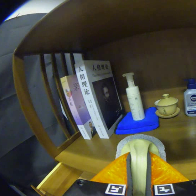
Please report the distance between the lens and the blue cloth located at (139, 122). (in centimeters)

It's 31.5 cm away.

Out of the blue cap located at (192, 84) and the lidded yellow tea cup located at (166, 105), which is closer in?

The blue cap, by the look of it.

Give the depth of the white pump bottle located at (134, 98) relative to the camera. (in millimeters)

Roughly 354 mm from the viewpoint.

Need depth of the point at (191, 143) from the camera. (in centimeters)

Around 17.2 cm.

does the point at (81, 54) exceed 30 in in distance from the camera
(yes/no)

no

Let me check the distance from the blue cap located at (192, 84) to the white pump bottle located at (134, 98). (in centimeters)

That's roughly 18.7 cm.

